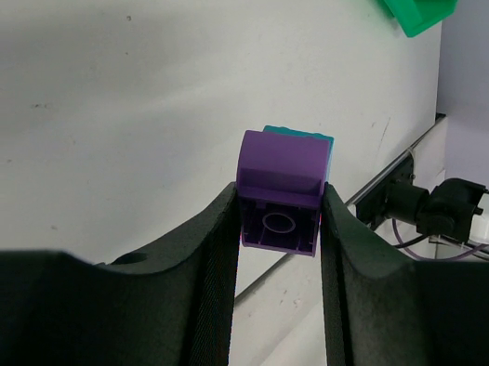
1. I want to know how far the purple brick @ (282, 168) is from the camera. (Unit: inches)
5.0 in
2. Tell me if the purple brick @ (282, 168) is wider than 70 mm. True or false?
False
